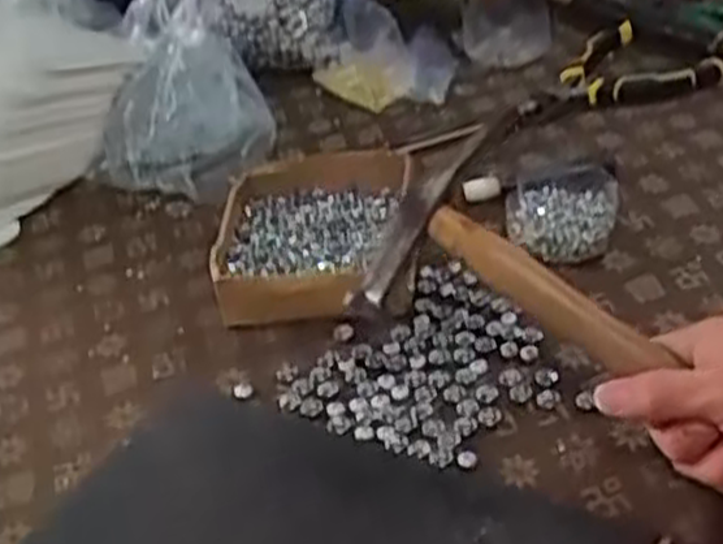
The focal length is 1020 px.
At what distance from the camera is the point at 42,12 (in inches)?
34.49

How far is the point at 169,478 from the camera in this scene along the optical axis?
1.815 feet

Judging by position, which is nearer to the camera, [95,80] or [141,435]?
[141,435]

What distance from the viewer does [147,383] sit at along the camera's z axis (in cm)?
62.5

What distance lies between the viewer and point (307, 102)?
870 mm

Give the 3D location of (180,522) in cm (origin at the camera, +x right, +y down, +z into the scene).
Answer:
(-9.2, 12.7, 52.5)

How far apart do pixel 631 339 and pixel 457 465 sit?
112 mm

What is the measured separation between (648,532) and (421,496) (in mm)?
114

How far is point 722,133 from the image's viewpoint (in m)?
0.755

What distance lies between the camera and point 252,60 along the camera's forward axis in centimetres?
91.6

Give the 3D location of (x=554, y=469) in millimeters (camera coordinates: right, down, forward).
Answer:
(101, 103, 529)

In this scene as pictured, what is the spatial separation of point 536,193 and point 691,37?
0.283m

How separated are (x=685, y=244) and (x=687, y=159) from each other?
10.6cm

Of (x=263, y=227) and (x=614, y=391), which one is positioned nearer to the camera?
(x=614, y=391)

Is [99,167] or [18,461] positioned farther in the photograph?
[99,167]

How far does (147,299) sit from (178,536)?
0.205 meters

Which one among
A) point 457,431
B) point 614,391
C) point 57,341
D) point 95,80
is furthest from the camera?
point 95,80

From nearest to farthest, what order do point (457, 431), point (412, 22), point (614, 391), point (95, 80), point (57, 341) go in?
1. point (614, 391)
2. point (457, 431)
3. point (57, 341)
4. point (95, 80)
5. point (412, 22)

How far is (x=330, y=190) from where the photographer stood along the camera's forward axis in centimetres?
73.3

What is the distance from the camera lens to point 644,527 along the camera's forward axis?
0.488 meters

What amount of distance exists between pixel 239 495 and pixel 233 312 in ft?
0.443

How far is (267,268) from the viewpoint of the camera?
0.662 meters

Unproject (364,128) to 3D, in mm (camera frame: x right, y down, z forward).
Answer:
(3, -116, 824)
